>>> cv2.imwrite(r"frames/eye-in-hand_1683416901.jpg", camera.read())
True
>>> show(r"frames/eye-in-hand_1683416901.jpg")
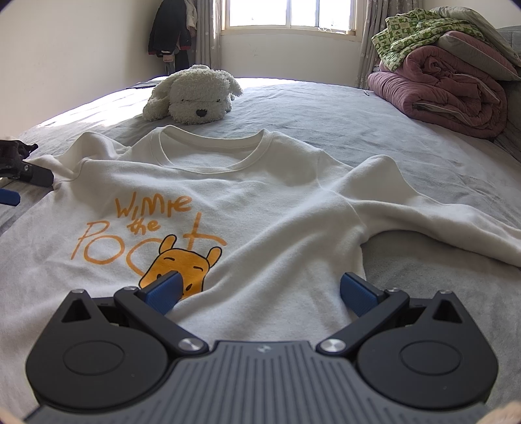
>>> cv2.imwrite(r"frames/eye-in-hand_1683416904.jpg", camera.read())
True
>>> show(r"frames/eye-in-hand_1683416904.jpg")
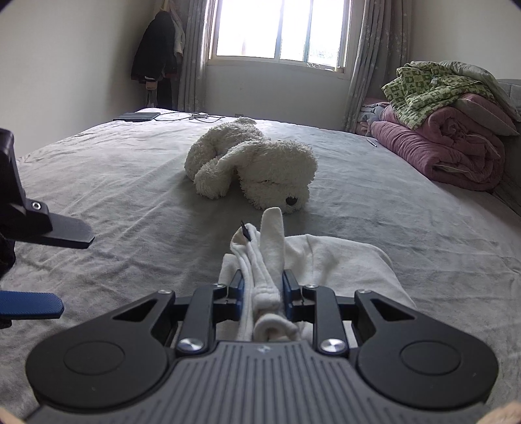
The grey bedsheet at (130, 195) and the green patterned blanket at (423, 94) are 43.9 in apart.
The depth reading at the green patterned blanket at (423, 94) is 30.3 in.
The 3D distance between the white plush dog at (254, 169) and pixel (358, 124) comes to 78.7 in.
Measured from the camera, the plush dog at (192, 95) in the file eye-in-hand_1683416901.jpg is 16.3 in away.
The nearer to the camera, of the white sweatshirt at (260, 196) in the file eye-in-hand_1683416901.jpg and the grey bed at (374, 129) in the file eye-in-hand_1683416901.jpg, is the white sweatshirt.
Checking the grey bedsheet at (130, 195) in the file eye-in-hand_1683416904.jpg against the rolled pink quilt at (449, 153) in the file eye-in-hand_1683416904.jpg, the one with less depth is the grey bedsheet.
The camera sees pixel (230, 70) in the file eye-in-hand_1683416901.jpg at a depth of 88.7 in.
